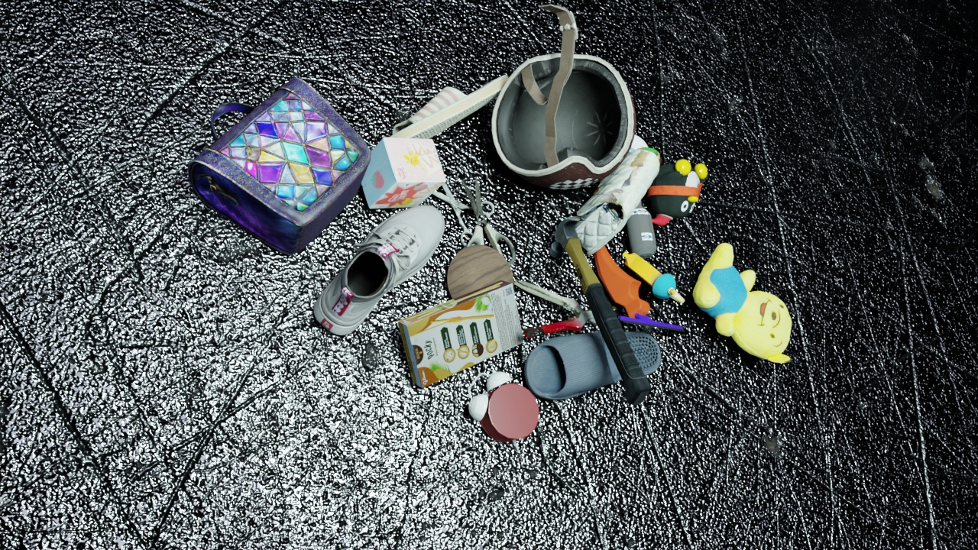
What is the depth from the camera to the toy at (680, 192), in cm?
131.2
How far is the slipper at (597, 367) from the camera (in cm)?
114.0
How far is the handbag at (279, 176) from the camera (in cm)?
102.5
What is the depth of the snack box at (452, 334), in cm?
106.6
